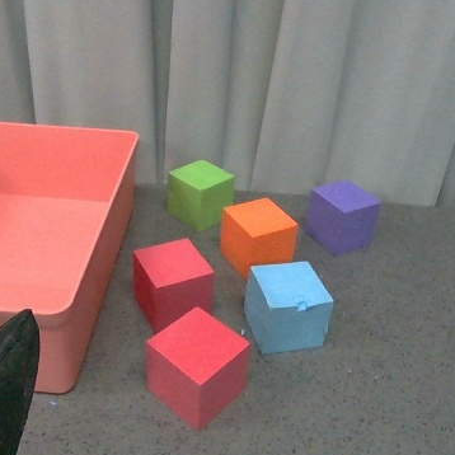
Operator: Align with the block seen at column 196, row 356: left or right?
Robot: left
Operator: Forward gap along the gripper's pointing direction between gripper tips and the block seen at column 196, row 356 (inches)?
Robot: 8.2
